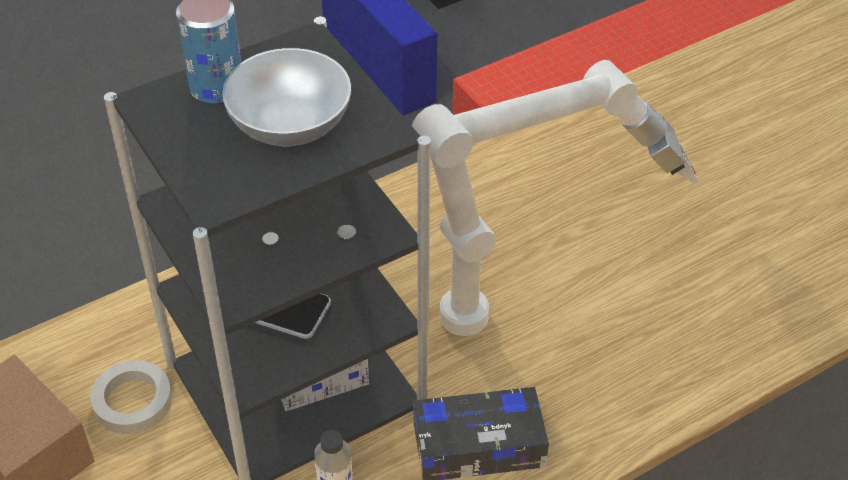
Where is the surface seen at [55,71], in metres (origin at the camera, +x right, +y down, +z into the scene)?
(-1.034, -0.473, 3.655)

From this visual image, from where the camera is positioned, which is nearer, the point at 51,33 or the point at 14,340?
the point at 14,340

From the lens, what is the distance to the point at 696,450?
2823 millimetres

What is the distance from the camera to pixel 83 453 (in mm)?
1822

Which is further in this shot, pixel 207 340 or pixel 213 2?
pixel 207 340

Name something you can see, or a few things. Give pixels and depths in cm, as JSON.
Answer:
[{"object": "bowl", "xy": [287, 96], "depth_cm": 156.2}, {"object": "box", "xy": [480, 434], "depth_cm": 181.4}]

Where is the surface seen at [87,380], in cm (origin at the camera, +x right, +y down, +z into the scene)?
(-50.4, 21.0, 194.9)

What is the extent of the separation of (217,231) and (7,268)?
6.234ft

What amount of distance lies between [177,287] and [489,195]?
61.4 cm

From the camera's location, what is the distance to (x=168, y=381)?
1.919m

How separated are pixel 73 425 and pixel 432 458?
49.2cm

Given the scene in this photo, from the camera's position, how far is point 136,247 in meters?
3.212

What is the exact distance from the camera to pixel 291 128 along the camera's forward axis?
60.13 inches

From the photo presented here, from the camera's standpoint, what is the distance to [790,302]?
2.057 metres

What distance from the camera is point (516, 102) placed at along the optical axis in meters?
1.795

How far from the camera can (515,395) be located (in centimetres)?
185.9

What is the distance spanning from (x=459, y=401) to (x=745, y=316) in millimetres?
501

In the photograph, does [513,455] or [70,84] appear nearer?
[513,455]
